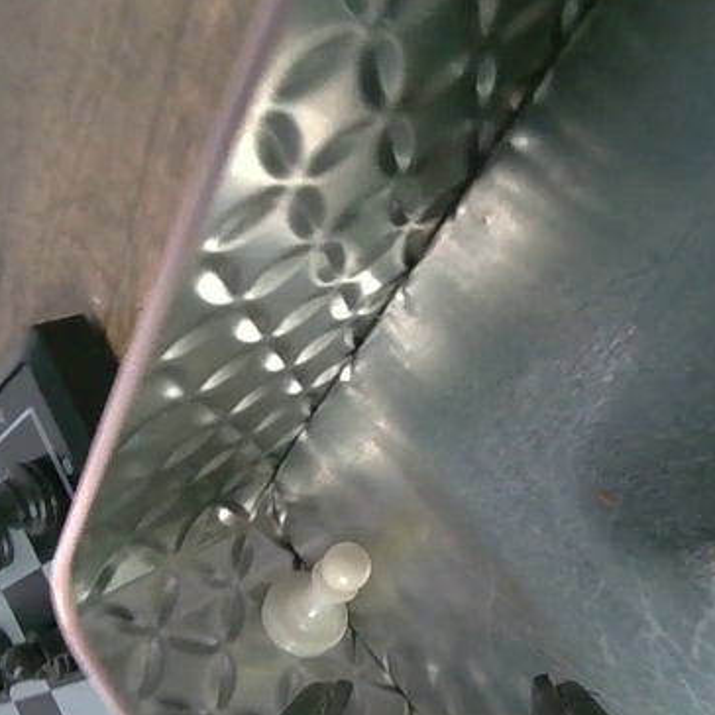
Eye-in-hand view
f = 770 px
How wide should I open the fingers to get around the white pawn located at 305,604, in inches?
0.5 inches
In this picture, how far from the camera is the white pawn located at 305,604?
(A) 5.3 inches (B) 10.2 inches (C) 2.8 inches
(A)
